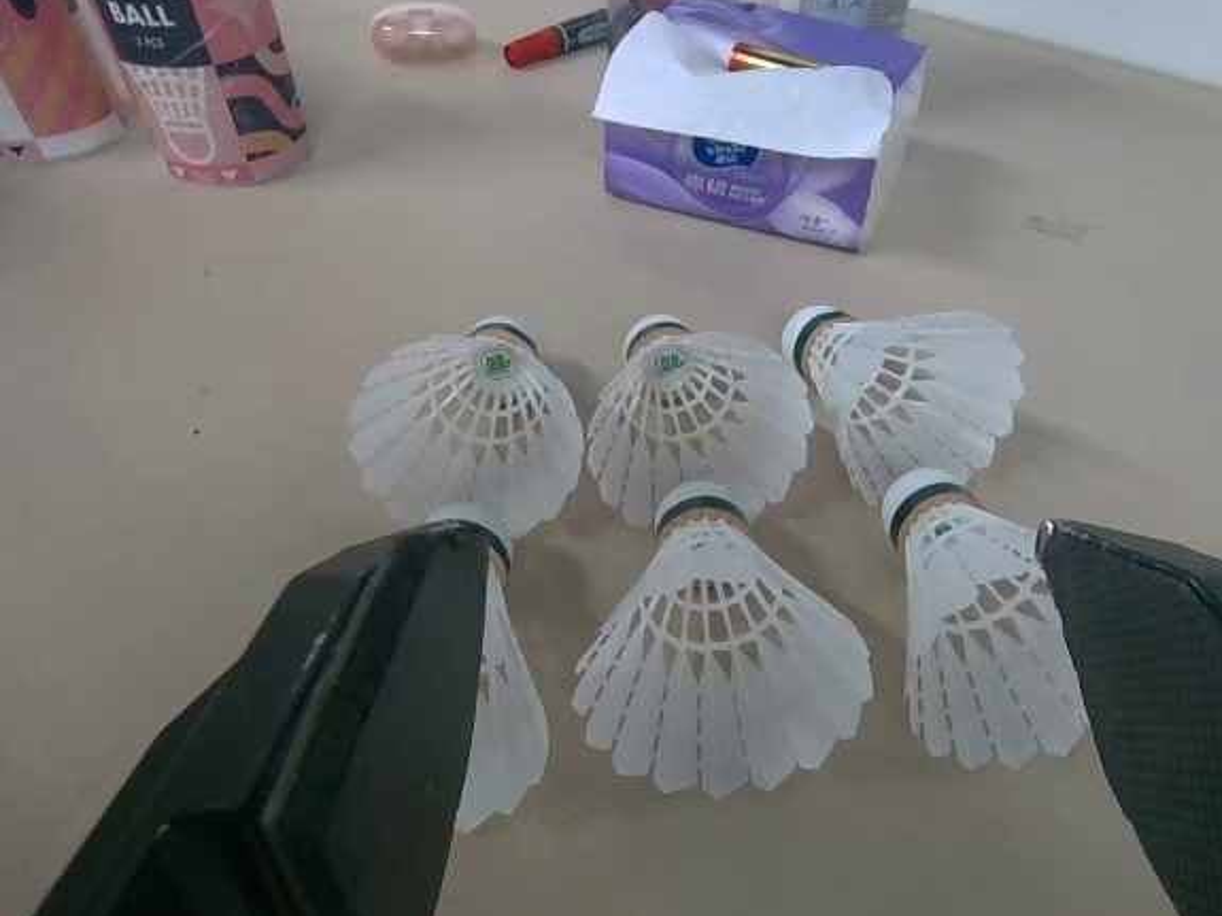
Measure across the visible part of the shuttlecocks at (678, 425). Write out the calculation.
Real size ~ 6.4 cm
Opposite edges: (590, 431), (810, 418)
Apparent size = sqrt((810 - 590)**2 + (431 - 418)**2) = 220 px
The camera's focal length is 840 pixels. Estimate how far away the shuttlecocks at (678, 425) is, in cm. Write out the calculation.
Depth = focal length * real size / apparent size = 840 * 6.4 / 220 = 24.4 cm
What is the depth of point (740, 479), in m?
0.240
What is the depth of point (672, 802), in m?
0.179
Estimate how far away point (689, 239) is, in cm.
35.8
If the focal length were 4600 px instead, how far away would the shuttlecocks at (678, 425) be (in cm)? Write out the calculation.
Depth = focal length * real size / apparent size = 4600 * 6.4 / 220 = 133.8 cm
